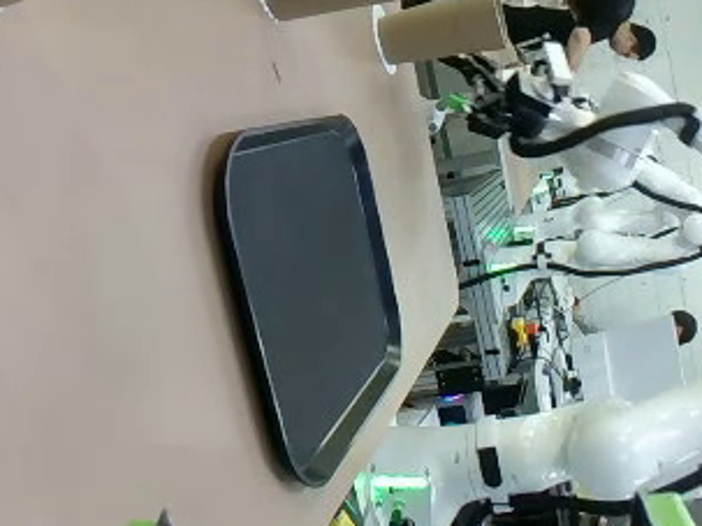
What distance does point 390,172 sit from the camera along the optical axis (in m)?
1.04

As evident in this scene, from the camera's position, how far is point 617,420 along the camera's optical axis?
100.1 centimetres

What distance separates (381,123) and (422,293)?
9.21 inches

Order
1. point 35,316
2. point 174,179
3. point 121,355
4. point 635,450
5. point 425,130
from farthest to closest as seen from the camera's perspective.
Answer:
point 425,130 > point 635,450 > point 174,179 > point 121,355 > point 35,316

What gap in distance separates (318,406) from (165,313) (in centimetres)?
23.4

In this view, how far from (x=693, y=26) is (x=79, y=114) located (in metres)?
4.57

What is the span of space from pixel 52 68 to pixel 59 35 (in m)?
0.02

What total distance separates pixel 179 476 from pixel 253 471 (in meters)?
0.10

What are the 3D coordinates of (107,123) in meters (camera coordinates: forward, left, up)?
(0.443, 0.134, 0.075)

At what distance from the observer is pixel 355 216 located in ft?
2.82

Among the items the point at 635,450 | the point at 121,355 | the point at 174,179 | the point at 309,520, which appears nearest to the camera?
the point at 121,355

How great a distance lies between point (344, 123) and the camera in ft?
2.71

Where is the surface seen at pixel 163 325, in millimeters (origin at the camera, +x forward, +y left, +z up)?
(473, 108, -36)

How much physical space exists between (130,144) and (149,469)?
179mm

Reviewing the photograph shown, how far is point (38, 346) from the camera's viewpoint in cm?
36.4

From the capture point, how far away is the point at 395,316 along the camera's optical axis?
90.6 centimetres

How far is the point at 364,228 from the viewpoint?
87.9cm

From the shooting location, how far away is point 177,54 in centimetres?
53.1

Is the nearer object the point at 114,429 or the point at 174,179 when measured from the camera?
the point at 114,429

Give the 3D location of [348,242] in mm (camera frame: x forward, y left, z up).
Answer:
(826, 3, 20)

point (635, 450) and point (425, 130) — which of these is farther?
point (425, 130)

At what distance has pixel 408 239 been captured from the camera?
1.10 metres
